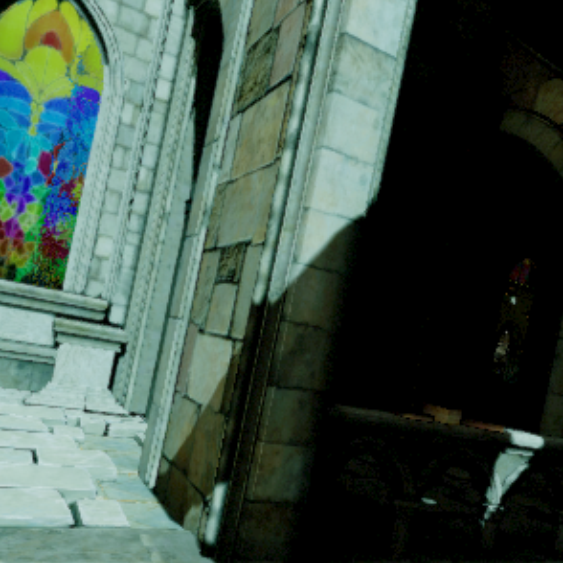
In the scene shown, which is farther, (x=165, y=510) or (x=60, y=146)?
(x=60, y=146)

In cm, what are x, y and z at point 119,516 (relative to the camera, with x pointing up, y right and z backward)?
(-189, -126, -489)

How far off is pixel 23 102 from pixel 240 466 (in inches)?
604

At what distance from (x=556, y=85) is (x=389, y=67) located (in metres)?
7.26

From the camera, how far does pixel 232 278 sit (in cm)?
529

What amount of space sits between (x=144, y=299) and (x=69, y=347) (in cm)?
125

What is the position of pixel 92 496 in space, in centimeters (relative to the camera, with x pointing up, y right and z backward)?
(-185, -157, -528)

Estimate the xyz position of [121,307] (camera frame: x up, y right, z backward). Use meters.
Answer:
(-0.46, -2.40, -9.86)

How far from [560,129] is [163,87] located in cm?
646

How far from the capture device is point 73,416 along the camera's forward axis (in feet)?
27.3

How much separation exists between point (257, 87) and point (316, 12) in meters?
1.24

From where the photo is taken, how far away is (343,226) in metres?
4.56

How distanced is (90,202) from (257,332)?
6165 mm

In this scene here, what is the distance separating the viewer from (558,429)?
849 cm

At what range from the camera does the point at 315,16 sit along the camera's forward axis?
467cm

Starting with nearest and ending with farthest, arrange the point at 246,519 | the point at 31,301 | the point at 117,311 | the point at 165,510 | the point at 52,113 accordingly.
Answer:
1. the point at 246,519
2. the point at 165,510
3. the point at 31,301
4. the point at 117,311
5. the point at 52,113

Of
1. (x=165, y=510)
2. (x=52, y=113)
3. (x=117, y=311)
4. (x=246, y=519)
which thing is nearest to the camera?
(x=246, y=519)

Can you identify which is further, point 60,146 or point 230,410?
point 60,146

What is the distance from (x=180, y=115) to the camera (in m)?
9.85

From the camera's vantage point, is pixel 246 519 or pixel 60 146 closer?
pixel 246 519

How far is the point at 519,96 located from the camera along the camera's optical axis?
1134cm

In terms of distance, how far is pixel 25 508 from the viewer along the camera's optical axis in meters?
4.59

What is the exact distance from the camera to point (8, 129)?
17092 mm
